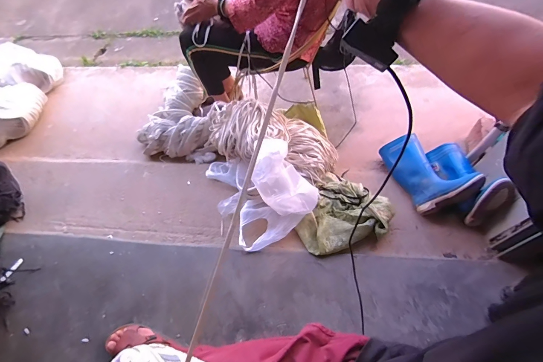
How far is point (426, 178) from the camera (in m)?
1.029
